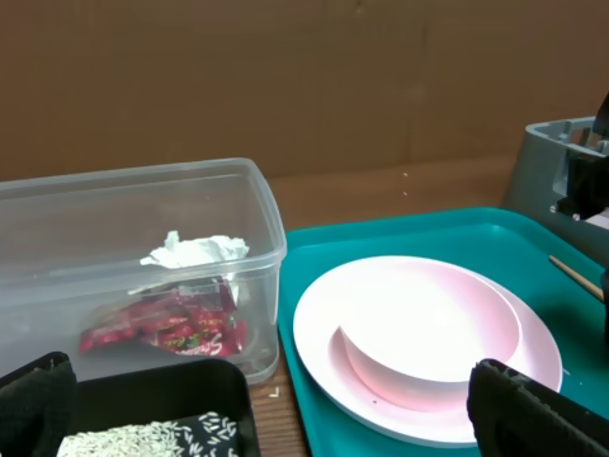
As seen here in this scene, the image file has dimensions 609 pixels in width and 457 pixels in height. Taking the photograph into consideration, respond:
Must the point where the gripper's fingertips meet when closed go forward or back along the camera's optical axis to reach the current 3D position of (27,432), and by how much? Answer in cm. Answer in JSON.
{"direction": "back", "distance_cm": 2.0}

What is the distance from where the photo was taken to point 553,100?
676 mm

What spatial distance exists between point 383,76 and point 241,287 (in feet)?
1.464

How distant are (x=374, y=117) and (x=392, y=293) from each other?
340mm

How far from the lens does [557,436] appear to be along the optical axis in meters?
0.071

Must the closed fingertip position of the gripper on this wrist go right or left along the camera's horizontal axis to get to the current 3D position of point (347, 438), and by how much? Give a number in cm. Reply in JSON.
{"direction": "right", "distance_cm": 3.5}

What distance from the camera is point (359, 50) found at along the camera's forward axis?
1.859ft

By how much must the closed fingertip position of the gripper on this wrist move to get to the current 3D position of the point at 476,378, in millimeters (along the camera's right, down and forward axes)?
(47, 0, 2)

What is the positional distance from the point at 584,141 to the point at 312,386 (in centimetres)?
46.1

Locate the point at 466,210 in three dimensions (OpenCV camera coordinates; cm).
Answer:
(18.6, -2.1, 49.1)

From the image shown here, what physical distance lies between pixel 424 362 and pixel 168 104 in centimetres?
44.8

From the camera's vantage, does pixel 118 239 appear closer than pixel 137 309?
No

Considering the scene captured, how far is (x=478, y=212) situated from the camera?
0.492 meters

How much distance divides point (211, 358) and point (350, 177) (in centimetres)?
42.0

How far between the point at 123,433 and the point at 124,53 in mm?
445

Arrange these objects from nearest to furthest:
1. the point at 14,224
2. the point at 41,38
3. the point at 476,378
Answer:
the point at 476,378
the point at 14,224
the point at 41,38

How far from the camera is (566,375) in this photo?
1.008 feet

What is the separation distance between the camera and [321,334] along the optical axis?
1.036 feet

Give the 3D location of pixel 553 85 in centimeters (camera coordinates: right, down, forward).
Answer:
(38.5, -22.1, 66.4)

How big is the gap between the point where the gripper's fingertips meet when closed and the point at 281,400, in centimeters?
20.8

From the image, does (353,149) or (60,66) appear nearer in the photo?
(60,66)

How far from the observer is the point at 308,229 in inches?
17.81

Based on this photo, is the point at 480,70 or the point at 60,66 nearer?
the point at 60,66

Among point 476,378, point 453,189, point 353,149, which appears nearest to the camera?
point 476,378

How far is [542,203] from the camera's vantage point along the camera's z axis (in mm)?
483

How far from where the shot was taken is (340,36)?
0.552 m

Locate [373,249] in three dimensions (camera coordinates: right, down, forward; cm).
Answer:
(7.3, 2.2, 44.8)
